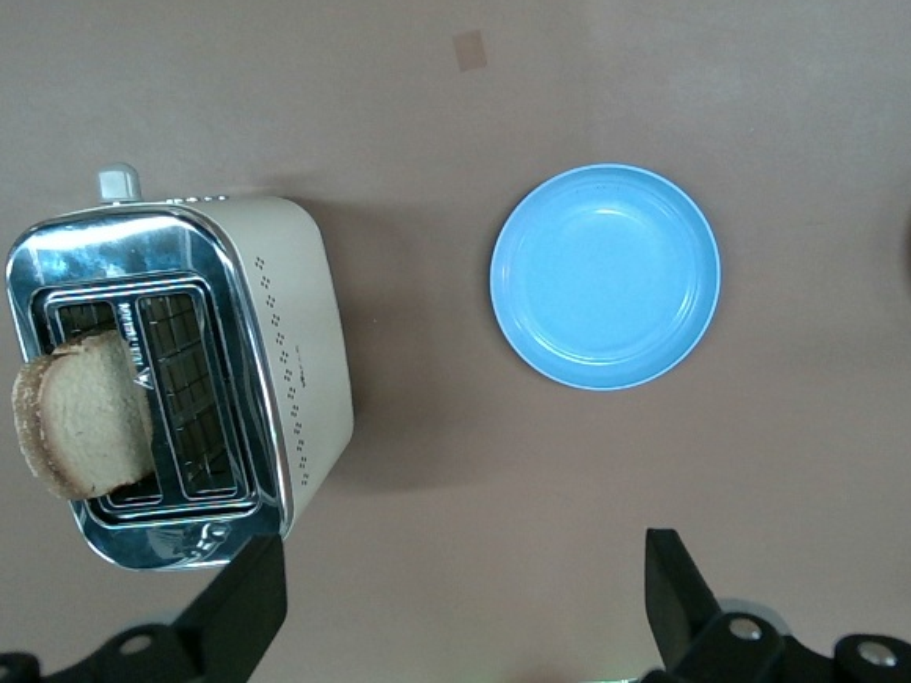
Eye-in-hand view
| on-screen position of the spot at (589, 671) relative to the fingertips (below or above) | below |
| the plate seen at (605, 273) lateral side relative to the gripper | right |
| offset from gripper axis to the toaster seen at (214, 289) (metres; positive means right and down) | -0.171, -0.058 |
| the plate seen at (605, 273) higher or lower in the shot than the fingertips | higher |
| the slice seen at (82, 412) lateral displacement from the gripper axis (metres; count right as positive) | -0.250 |
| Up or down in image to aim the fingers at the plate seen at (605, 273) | up |
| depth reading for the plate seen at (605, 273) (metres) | 0.541 |
